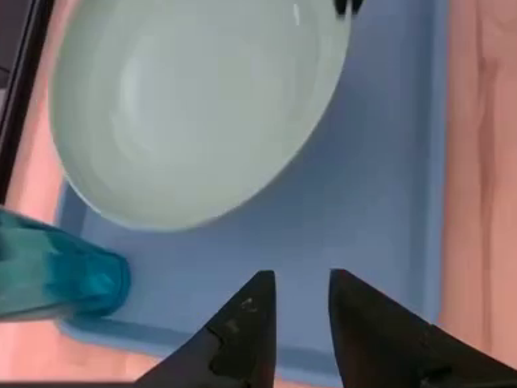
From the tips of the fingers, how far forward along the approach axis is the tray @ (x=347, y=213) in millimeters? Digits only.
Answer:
213
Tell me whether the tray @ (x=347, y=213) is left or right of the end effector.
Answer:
right
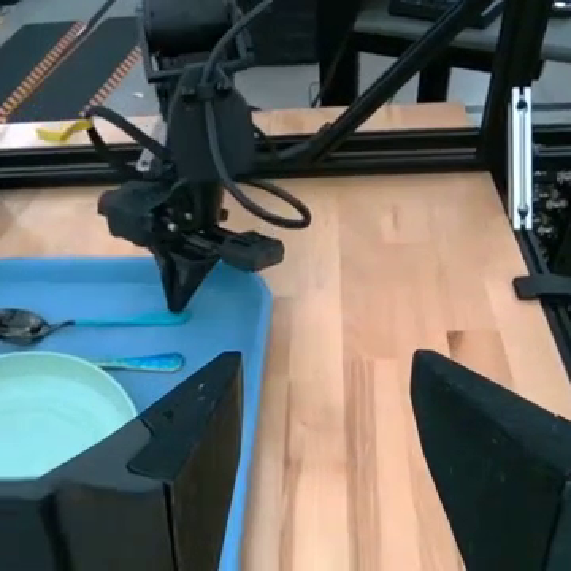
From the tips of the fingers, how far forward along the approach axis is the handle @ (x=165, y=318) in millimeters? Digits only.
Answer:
364
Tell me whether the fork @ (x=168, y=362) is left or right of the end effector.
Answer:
left
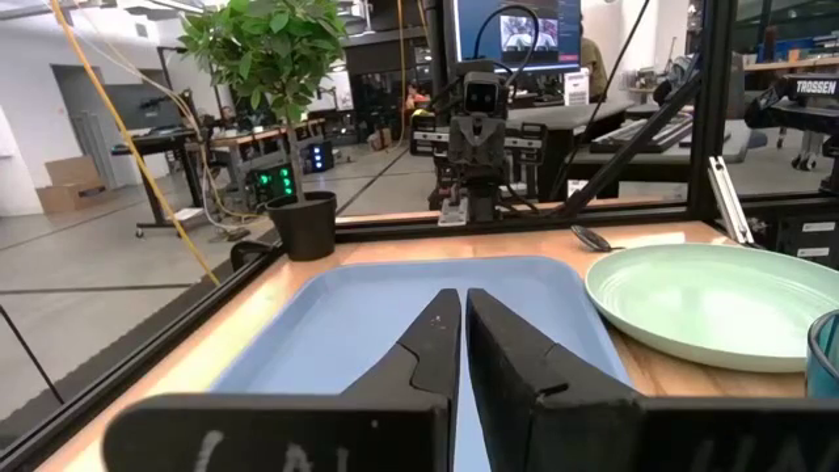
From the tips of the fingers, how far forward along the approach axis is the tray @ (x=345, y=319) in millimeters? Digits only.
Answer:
345
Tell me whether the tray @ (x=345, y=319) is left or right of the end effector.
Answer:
left
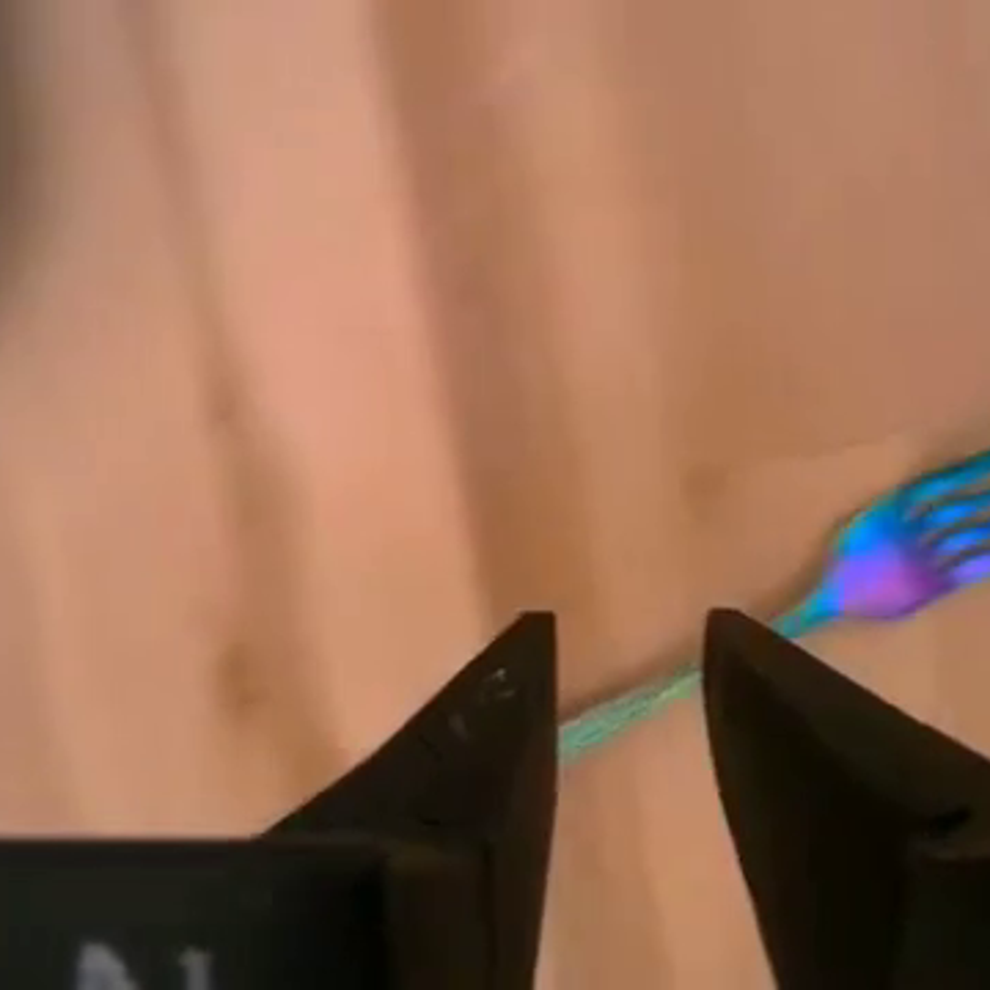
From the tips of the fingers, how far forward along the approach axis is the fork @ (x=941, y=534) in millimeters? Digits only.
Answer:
77
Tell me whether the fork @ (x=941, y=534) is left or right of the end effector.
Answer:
right
